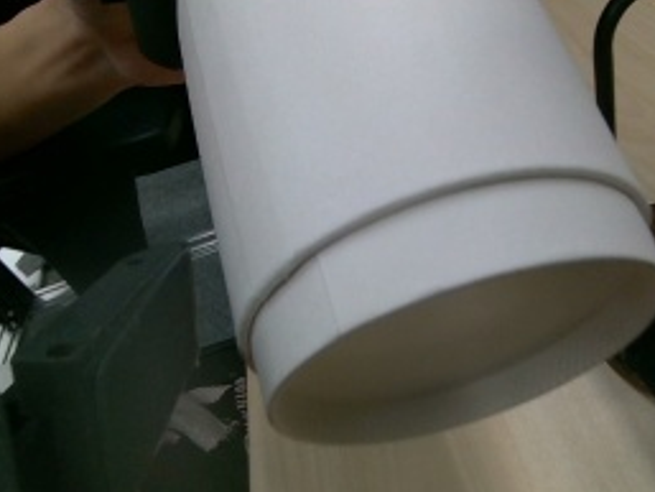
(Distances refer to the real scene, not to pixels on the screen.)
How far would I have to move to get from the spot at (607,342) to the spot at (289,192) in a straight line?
roughly 5.0cm
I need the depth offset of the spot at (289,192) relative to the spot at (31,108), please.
roughly -27.0cm
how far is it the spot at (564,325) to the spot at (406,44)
roughly 4.1cm
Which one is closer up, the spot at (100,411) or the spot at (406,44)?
the spot at (406,44)
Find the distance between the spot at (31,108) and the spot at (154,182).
roughly 136.7cm
